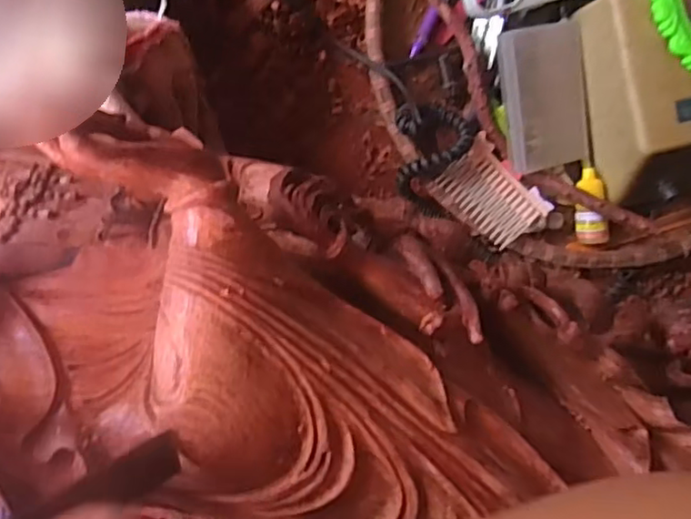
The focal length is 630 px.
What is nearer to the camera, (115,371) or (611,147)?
(115,371)

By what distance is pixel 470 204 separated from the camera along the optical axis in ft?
1.492

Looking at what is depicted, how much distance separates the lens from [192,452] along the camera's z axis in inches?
7.40

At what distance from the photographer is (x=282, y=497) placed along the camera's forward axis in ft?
0.697

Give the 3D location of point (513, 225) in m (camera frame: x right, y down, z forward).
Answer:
(0.117, -0.025, 0.452)

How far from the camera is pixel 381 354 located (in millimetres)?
212

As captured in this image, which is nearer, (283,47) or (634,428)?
(634,428)

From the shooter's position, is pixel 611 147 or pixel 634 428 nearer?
pixel 634 428

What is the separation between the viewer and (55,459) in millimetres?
184

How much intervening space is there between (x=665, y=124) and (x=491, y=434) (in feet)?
0.903

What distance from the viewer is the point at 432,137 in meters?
0.454

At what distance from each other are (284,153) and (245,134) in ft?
0.104

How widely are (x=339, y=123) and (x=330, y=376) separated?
301 millimetres

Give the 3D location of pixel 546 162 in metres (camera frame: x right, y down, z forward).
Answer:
(0.144, -0.071, 0.464)

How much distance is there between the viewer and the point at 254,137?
461 millimetres

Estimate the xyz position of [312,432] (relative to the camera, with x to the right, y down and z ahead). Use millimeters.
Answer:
(-11, 55, 202)

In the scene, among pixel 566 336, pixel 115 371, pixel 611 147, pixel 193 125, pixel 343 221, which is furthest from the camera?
pixel 611 147

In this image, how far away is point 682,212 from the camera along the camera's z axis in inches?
19.02

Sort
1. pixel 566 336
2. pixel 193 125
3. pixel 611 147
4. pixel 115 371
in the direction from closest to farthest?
pixel 115 371 < pixel 566 336 < pixel 193 125 < pixel 611 147

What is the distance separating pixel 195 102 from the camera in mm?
368

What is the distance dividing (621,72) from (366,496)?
0.327m

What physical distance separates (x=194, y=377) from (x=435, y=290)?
95mm

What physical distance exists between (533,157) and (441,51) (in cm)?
10.0
